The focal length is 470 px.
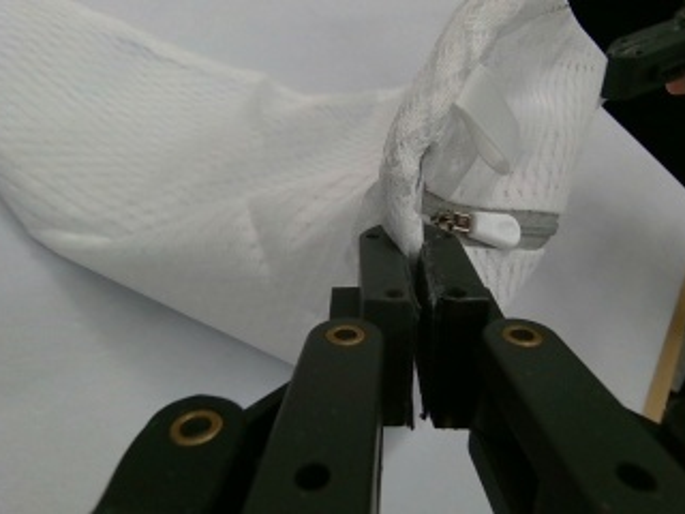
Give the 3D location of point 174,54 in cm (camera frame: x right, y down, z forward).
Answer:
(-9.4, -11.3, 26.2)

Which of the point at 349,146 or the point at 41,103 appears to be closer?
the point at 41,103

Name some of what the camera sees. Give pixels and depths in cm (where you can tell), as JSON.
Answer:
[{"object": "zip", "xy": [486, 225], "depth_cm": 13.4}, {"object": "small tag", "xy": [486, 118]}]

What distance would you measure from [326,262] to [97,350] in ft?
0.29

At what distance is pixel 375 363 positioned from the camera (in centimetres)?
6.8

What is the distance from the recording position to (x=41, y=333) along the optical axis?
0.542ft

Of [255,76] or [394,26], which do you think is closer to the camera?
[255,76]

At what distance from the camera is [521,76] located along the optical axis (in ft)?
0.52

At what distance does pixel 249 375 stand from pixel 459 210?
10.7 cm

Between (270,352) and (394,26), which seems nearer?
(270,352)

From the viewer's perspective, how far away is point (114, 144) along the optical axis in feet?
0.71

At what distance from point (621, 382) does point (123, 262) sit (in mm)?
294

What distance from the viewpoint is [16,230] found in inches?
7.05

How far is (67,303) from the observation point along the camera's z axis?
0.17 meters

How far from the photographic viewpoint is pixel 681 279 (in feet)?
1.26

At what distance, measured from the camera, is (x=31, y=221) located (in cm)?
18.3

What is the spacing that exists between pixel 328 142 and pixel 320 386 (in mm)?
229

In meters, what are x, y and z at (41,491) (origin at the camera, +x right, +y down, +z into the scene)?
(-0.092, 0.072, 0.144)
